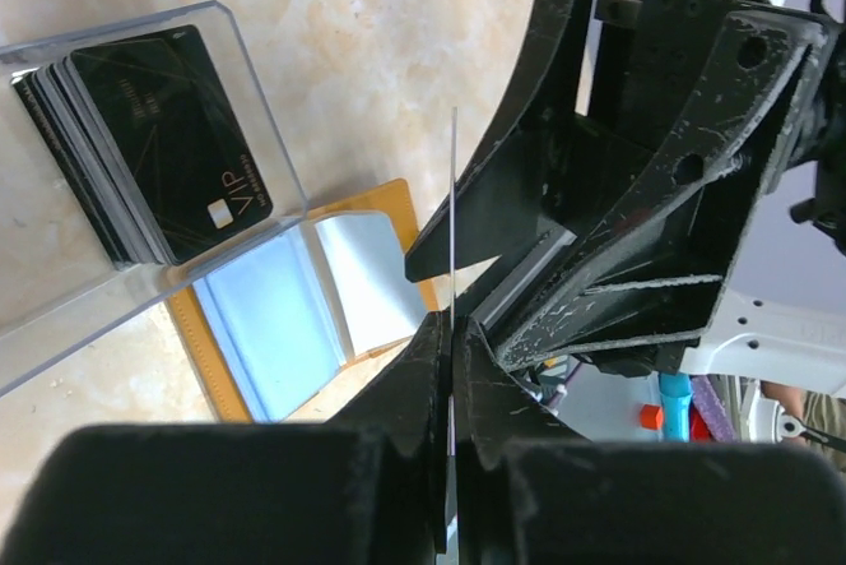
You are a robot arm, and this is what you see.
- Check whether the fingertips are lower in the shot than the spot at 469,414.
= no
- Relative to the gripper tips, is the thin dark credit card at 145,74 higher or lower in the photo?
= higher
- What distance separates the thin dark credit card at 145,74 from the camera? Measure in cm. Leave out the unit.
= 21.2
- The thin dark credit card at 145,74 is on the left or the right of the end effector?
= left
